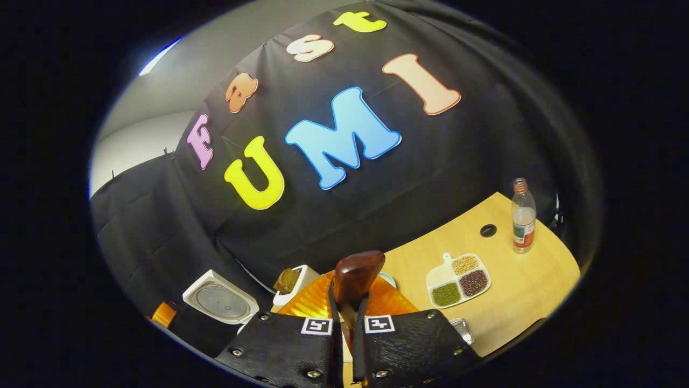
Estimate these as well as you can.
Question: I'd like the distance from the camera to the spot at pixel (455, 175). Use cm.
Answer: 53.2 cm

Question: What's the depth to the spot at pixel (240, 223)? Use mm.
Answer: 753 mm

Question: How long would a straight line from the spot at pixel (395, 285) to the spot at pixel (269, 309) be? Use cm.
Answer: 82.8 cm

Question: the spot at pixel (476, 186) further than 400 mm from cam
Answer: yes

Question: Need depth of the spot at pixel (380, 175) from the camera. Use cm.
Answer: 59.4 cm

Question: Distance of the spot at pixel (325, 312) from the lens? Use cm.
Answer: 7.7 cm

